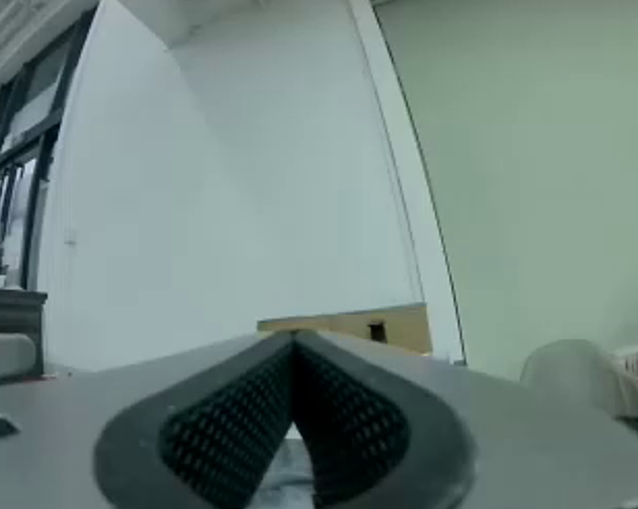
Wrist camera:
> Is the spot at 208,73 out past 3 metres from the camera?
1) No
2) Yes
1
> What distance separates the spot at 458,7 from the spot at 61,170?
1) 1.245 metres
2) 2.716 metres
2
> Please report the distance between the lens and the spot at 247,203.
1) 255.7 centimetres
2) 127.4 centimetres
2
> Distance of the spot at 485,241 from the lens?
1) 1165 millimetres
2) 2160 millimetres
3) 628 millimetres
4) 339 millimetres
1
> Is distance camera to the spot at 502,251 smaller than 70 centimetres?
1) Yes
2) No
2
